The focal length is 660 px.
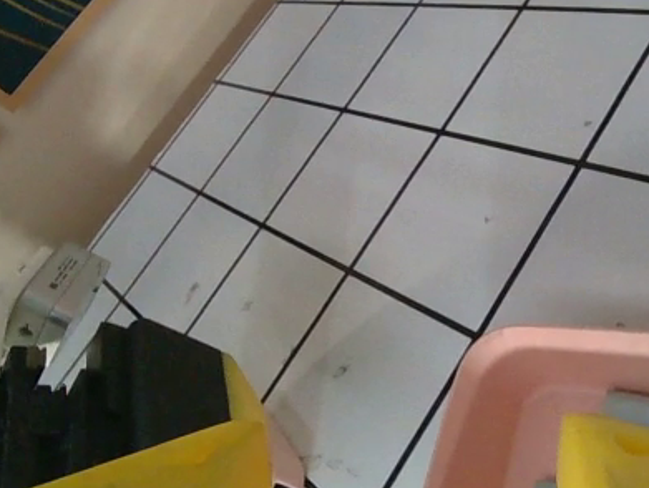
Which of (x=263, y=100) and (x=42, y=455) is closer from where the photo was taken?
(x=42, y=455)

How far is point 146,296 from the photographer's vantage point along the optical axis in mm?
504

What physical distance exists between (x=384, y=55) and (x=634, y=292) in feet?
0.907

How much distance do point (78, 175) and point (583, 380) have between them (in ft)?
1.785

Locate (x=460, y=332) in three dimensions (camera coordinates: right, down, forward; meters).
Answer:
(0.065, 0.042, 0.309)

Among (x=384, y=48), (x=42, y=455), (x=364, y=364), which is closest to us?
(x=42, y=455)

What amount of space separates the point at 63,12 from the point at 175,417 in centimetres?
50.3

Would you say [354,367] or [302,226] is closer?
[354,367]

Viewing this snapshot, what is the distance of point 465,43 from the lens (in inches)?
16.45

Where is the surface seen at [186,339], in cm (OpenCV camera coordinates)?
(-5.2, 3.6, 25.9)

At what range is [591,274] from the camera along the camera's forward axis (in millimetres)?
278

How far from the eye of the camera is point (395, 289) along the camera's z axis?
349 millimetres

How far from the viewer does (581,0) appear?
369mm

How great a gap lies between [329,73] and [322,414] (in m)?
0.274

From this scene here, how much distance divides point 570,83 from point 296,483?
0.249 meters

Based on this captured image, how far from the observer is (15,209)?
2.093 ft

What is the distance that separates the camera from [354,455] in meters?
0.313

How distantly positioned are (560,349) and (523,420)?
0.043 meters

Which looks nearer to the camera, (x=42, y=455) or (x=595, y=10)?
(x=42, y=455)

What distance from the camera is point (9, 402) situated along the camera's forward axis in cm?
23.1

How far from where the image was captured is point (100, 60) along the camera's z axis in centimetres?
64.1

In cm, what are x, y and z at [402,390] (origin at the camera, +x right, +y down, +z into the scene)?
(3.8, 7.0, 31.4)

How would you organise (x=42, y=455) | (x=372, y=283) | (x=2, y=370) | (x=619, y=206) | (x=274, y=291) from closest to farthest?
(x=42, y=455) < (x=2, y=370) < (x=619, y=206) < (x=372, y=283) < (x=274, y=291)
